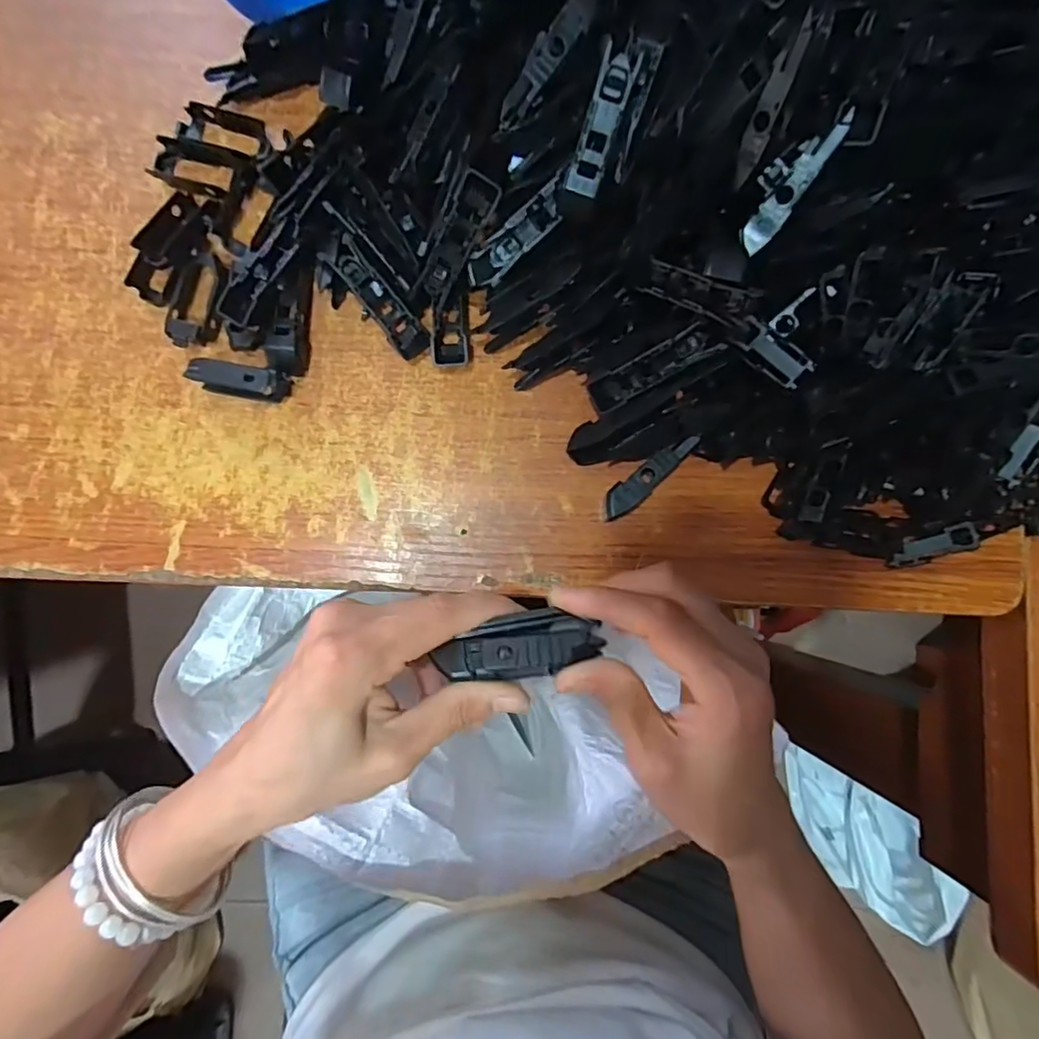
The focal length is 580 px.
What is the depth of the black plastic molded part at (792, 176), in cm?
25.6
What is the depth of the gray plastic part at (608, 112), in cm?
25.1
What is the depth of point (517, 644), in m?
0.218
